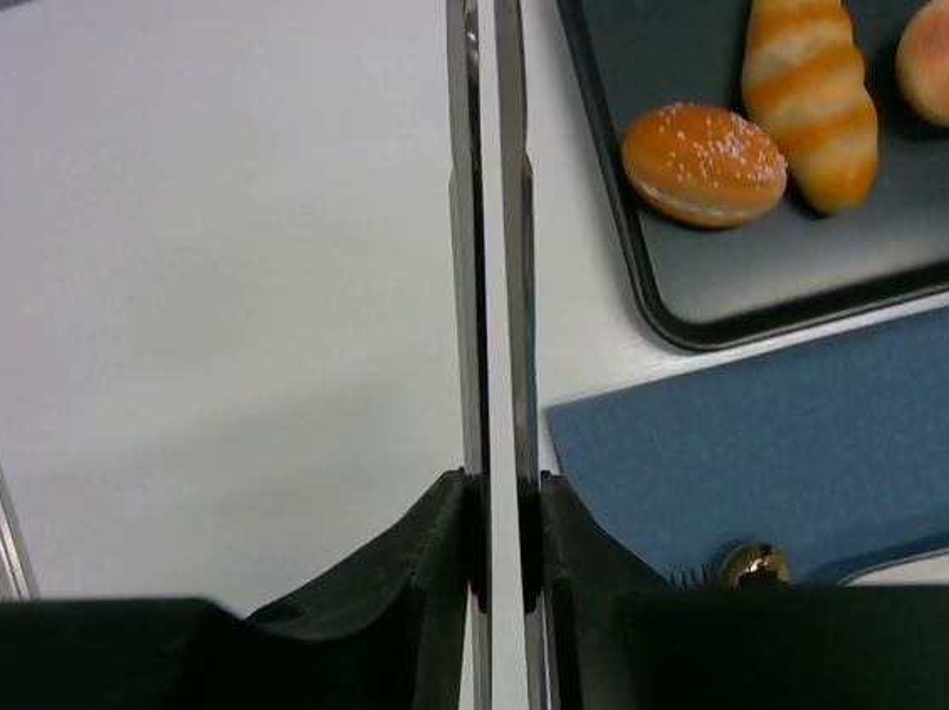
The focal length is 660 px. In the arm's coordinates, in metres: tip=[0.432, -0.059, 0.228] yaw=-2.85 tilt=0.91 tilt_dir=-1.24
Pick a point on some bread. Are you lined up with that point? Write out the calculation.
Bread: pixel (805, 93)
Spot straight below the gripper: (538, 451)
Gap right in the image ≈ 0.134 m
Gap up in the image ≈ 0.175 m
Image right, in the arm's axes = (cos(yaw), sin(yaw)) = (cos(-2.85), sin(-2.85)) = (-0.958, -0.287)
Image up, in the arm's axes = (-sin(yaw), cos(yaw)) = (0.287, -0.958)
Move = gap right × image right + gap up × image up = 0.134 × (-0.958, -0.287) + 0.175 × (0.287, -0.958) = (-0.078, -0.206) m
New position = tip + move = (0.432, -0.059) + (-0.078, -0.206) = (0.354, -0.265) m
Distance to move = √((-0.078)² + (-0.206)²) = 0.220 m
Lined up (within 0.02 m)? 0.220 ≥ 0.02, so no
